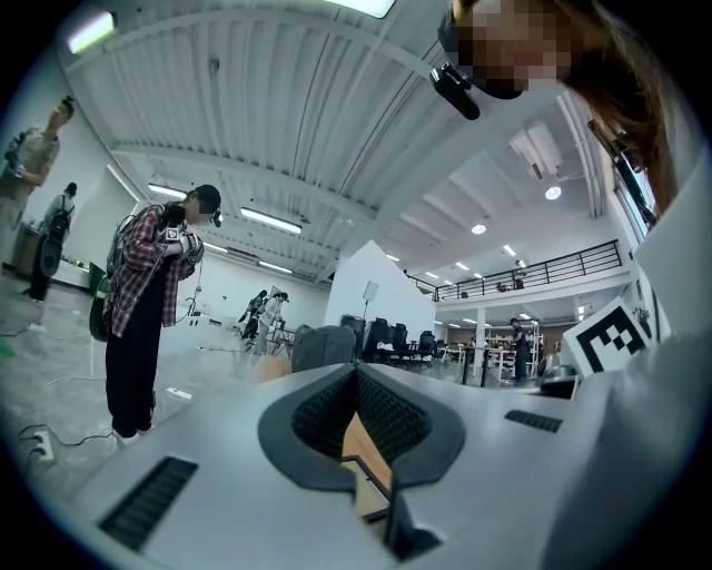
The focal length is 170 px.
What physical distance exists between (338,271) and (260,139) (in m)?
2.816

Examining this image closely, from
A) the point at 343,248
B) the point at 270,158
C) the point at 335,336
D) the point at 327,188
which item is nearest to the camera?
the point at 335,336

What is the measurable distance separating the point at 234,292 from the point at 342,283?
3.612 metres

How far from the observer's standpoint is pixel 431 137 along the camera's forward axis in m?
1.353

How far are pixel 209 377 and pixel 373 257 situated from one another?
4.055m

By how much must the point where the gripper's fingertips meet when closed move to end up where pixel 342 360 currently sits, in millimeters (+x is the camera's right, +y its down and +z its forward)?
(-54, 227, 459)

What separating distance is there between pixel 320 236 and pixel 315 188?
1.488 meters

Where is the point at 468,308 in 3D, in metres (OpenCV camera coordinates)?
(3.940, 0.930, 5.130)

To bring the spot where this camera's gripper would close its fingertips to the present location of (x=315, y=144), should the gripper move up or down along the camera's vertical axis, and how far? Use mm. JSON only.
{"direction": "up", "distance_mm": 1683}

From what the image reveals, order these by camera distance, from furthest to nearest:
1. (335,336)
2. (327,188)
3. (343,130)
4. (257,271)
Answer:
(257,271)
(327,188)
(343,130)
(335,336)

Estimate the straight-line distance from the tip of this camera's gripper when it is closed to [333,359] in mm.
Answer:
507

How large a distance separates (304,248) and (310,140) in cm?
267.0

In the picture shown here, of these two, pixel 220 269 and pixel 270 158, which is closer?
pixel 270 158

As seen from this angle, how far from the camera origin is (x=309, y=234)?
12.004ft

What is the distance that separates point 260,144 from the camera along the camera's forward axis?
63.52 inches

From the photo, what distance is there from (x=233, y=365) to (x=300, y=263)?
349.0 centimetres

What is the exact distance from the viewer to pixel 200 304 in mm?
4232

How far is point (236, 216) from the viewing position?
10.790 ft

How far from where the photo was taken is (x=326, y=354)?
22.06 inches

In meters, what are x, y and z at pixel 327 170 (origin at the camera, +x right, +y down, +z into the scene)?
(-0.366, -1.498, 2.007)

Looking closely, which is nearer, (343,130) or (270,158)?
(343,130)

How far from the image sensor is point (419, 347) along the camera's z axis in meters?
4.670

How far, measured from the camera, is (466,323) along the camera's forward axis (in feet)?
17.279

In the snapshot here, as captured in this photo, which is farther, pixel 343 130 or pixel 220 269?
pixel 220 269

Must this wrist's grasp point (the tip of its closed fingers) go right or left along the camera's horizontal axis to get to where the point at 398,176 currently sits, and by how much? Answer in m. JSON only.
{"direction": "right", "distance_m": 0.561}

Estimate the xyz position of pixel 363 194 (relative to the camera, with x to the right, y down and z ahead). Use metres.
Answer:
(0.125, -1.321, 2.353)

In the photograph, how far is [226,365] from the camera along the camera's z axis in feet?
6.939
